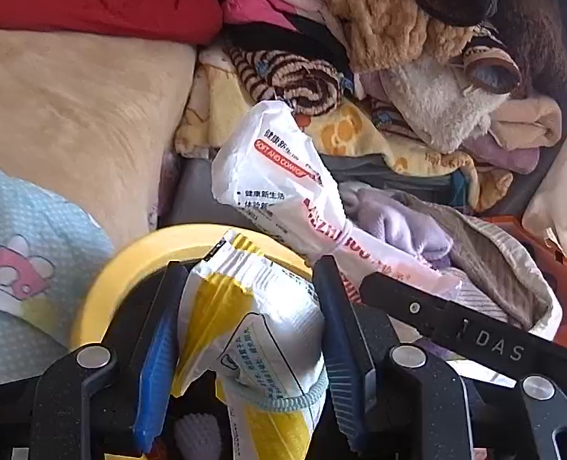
<question>How much farther into the scene does the point at column 118, row 65 lie than the point at column 64, row 98?
A) 122 mm B) 230 mm C) 65 mm</question>
<answer>A</answer>
<question>Checking: how far is the point at column 160, row 28 from my camera right now?
A) 1334 mm B) 719 mm</question>
<answer>B</answer>
<question>ok so the point at column 514, row 21 and the point at column 546, row 358, which one is further away from the camera in this shot
A) the point at column 514, row 21 B) the point at column 546, row 358</question>
<answer>A</answer>
<question>Next: the point at column 241, row 354 or the point at column 173, row 36, which is closer to the camera?
A) the point at column 173, row 36 B) the point at column 241, row 354</question>
<answer>B</answer>
<question>What's the spatial distance between the point at column 241, row 354 and the point at column 173, row 36?
A) 1318 mm B) 2229 mm C) 779 mm D) 3769 mm</question>
<answer>C</answer>
<question>How far is the point at column 118, row 65 located from the point at column 546, row 358?
A) 2065 mm B) 1159 mm C) 3679 mm D) 651 mm</question>
<answer>D</answer>
